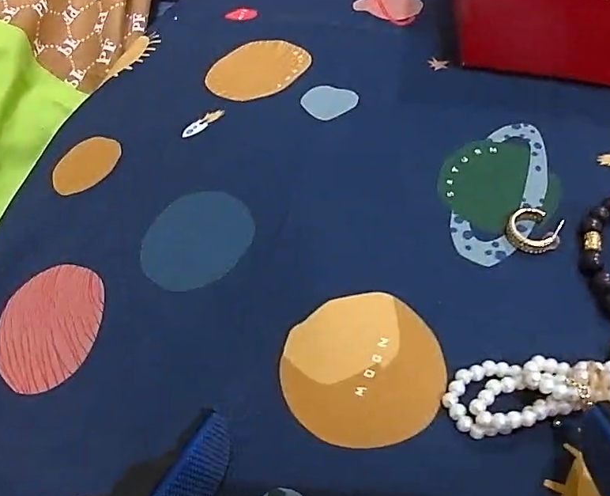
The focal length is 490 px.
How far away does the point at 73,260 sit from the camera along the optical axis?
166mm

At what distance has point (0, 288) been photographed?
163 millimetres

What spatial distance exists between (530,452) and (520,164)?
0.110 meters

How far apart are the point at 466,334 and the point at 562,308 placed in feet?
0.107

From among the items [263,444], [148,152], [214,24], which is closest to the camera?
[263,444]

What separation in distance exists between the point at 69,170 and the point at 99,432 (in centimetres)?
12.1

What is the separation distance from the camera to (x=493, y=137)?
18.0 centimetres

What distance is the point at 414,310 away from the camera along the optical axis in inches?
5.48

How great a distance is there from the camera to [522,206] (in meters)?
0.160

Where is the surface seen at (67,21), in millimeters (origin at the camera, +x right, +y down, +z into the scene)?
(-186, -167, 306)

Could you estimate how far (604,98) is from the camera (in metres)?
0.196

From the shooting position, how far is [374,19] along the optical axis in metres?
0.251

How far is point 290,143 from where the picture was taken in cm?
18.9

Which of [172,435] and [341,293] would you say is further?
[341,293]

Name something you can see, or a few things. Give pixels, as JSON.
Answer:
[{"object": "white pearl bracelet", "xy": [547, 391]}]

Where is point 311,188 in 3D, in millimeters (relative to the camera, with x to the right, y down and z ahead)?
(2, -21, 173)

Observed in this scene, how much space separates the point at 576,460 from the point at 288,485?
0.076 meters

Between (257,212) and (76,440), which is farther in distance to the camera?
(257,212)
